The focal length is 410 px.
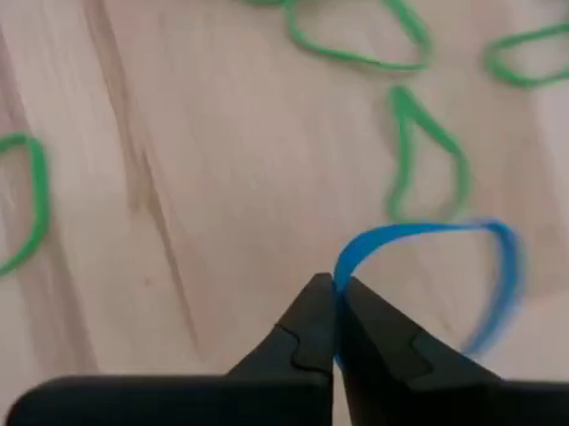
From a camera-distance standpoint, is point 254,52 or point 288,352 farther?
point 254,52

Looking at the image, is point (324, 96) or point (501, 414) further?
point (324, 96)

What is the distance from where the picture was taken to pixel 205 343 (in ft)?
0.622

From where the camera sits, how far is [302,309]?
0.081m

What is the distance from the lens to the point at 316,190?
0.629ft

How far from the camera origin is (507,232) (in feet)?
0.635

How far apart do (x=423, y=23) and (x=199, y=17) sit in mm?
105

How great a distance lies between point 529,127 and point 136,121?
187mm

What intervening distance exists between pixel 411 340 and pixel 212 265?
0.438 ft

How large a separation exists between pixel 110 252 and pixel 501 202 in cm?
18.6

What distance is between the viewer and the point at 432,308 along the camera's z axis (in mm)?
192

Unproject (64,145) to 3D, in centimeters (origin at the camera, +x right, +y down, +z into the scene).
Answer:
(-9.9, -3.1, 18.9)

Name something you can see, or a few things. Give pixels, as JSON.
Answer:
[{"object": "blue band", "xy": [469, 262]}]

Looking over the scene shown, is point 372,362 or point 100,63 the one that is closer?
point 372,362

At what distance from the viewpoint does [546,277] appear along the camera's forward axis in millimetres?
194

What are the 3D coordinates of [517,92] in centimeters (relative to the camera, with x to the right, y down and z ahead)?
(11.4, -5.9, 19.4)

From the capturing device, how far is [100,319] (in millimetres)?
189

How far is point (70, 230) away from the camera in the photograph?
0.620 feet
